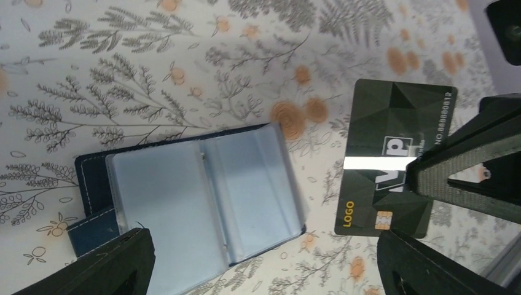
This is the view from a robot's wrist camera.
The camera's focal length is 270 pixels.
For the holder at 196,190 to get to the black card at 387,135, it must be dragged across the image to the right.
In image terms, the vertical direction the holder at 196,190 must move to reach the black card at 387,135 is up.
